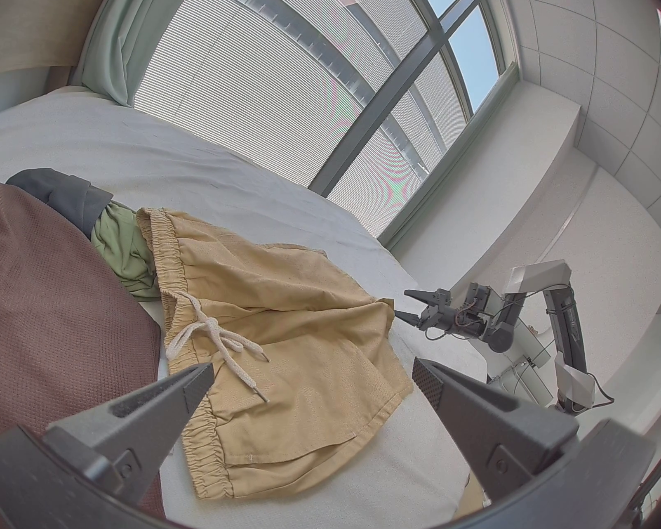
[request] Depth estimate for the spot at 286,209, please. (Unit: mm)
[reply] approx. 731 mm
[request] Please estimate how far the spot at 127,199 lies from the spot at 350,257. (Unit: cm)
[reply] approx. 66.9 cm
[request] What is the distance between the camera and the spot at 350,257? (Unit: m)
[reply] approx. 0.776 m
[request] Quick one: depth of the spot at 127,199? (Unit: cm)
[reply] approx. 24.4 cm
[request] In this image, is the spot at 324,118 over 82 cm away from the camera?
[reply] yes
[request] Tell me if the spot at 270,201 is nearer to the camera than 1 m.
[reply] yes
